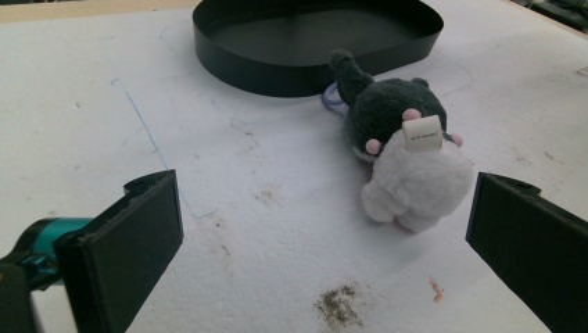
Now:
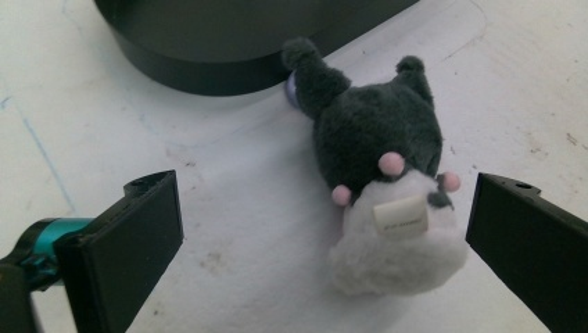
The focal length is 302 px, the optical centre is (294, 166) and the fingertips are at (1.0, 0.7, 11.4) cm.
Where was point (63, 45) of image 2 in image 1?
[158, 54]
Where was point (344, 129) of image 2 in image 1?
[376, 99]
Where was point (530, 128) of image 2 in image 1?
[514, 145]
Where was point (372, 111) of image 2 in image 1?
[395, 87]
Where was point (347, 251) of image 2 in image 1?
[380, 175]
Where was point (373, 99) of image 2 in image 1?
[396, 81]
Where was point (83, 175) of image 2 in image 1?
[166, 130]
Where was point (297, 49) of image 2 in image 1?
[340, 54]
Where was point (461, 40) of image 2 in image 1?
[453, 86]
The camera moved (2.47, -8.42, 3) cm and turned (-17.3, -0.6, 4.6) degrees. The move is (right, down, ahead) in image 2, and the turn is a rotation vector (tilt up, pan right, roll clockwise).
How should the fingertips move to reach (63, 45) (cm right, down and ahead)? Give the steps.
Match in image 1: (158, 54)
Lens distortion: small
Without the rotation = (158, 54) rotated by (17.3, 0.6, -4.6) degrees = (124, -51)
Parallax in y = -51 - 45 = -96 px
Pixels from centre = -51 - 166 = -217 px
Depth = (focal length * move down - pixels from centre * move ahead) / parallax = (302 * (-8.42) - (-217) * 3) / (-96) = (-2542.84 - (-651)) / (-96) = -1891.84 / (-96) = 19.7 cm
Right of the camera ≈ -15.2 cm
Down from the camera ≈ -8.0 cm
Offset = (right, down, depth) - fingertips = (-15.2, -8.0, 19.7) - (1.0, 0.7, 11.4) = (-16.2, -8.7, 8.3) cm
Between the fingers? no
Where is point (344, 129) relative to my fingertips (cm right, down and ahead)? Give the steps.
Match in image 1: (376, 99)
Lens distortion: small
Without the rotation = (376, 99) rotated by (17.3, 0.6, -4.6) degrees = (380, -15)
Parallax in y = -15 - 129 = -144 px
Pixels from centre = -15 - 166 = -181 px
Depth = (focal length * move down - pixels from centre * move ahead) / parallax = (302 * (-8.42) - (-181) * 3) / (-144) = (-2542.84 - (-543)) / (-144) = -1999.84 / (-144) = 13.9 cm
Right of the camera = (x - centre x) * depth / focal length = (344 - 294) * 13.9 / 302 = 2.3 cm
Down from the camera = (y - centre y) * depth / focal length = (129 - 166) * 13.9 / 302 = -1.7 cm
Offset = (right, down, depth) - fingertips = (2.3, -1.7, 13.9) - (1.0, 0.7, 11.4) = (1.3, -2.4, 2.5) cm
Between the fingers? no
